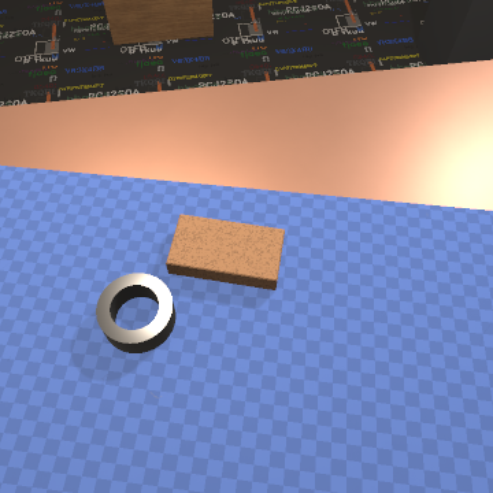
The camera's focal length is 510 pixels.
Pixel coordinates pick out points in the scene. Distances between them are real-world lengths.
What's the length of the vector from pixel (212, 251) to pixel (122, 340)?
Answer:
Around 0.086 m
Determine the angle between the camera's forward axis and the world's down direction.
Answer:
Around 31°
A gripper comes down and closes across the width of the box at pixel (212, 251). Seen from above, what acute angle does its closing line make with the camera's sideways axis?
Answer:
Around 82°
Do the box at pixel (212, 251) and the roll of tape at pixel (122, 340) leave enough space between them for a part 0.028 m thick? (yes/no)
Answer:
No
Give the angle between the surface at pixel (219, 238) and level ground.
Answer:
Around 0°
